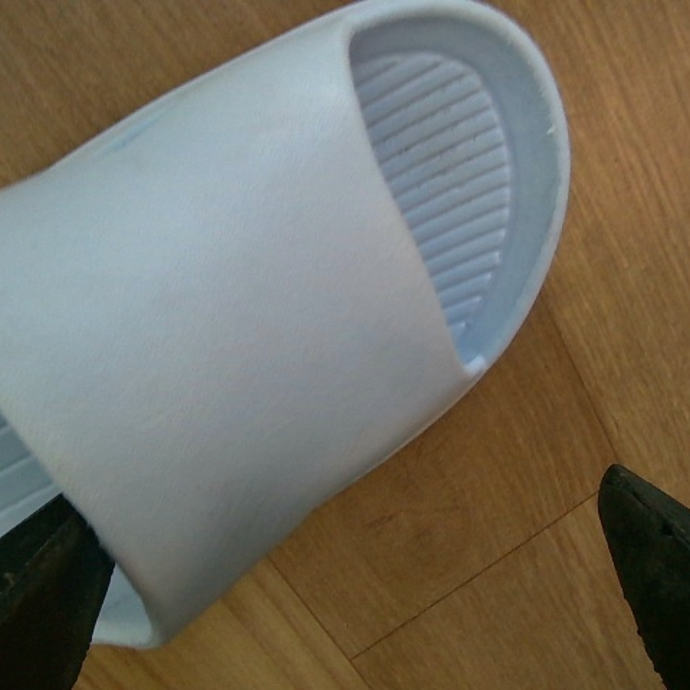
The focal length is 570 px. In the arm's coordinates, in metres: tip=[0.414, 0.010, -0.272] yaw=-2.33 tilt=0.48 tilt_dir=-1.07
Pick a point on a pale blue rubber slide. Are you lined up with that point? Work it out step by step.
Pale blue rubber slide: at (216, 331)
Spot straight below the gripper: (355, 474)
Gap right in the image ≈ -0.025 m
Gap up in the image ≈ 0.026 m
Image right, in the arm's axes = (cos(yaw), sin(yaw)) = (cos(-2.33), sin(-2.33)) = (-0.688, -0.725)
Image up, in the arm's axes = (-sin(yaw), cos(yaw)) = (0.725, -0.688)
Move = gap right × image right + gap up × image up = -0.025 × (-0.688, -0.725) + 0.026 × (0.725, -0.688) = (0.036, 0.000) m
Goal = tip + move = (0.414, 0.010) + (0.036, 0.000) = (0.450, 0.010) m
Distance to move = √(0.036² + 0.000²) = 0.036 m
Lined up (within 0.02 m)? 0.036 ≥ 0.02, so no
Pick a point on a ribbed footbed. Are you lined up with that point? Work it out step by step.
Ribbed footbed: at (452, 189)
Spot straight below the gripper: (355, 474)
Gap right in the image ≈ 0.029 m
Gap up in the image ≈ 0.059 m
Image right, in the arm's axes = (cos(yaw), sin(yaw)) = (cos(-2.33), sin(-2.33)) = (-0.688, -0.725)
Image up, in the arm's axes = (-sin(yaw), cos(yaw)) = (0.725, -0.688)
Move = gap right × image right + gap up × image up = 0.029 × (-0.688, -0.725) + 0.059 × (0.725, -0.688) = (0.023, -0.062) m
Goal = tip + move = (0.414, 0.010) + (0.023, -0.062) = (0.437, -0.052) m
Distance to move = √(0.023² + (-0.062)²) = 0.066 m
Lined up (within 0.02 m)? 0.066 ≥ 0.02, so no
